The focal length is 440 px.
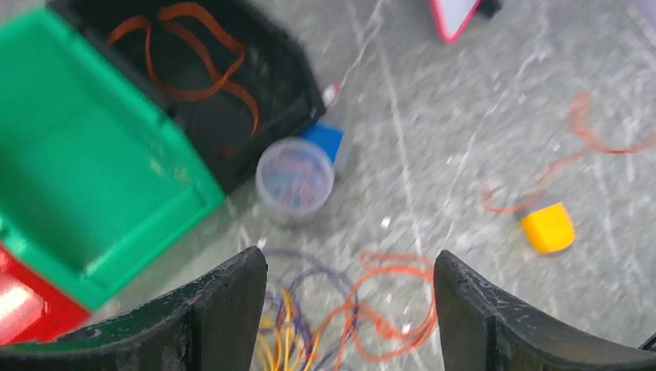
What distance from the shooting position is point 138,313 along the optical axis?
0.091 metres

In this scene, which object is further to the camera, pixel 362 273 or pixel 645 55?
pixel 645 55

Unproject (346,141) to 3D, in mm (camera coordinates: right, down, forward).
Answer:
(17, -40, 396)

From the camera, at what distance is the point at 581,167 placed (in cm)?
45.9

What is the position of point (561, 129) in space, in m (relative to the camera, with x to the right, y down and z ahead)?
(0.264, -0.063, 0.474)

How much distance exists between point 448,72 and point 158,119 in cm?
30.8

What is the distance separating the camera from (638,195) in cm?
45.8

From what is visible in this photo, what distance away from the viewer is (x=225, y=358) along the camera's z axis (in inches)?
4.23

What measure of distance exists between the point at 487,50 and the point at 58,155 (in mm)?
442

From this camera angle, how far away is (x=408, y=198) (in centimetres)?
41.0

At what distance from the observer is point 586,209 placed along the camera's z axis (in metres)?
0.439

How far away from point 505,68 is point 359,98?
18.7cm

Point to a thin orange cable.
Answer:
(621,150)

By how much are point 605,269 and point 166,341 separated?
0.465 m

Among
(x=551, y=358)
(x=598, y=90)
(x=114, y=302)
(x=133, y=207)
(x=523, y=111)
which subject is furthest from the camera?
(x=598, y=90)

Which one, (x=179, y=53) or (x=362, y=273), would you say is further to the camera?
(x=179, y=53)

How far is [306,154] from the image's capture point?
1.153ft

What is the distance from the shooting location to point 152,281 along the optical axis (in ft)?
1.138
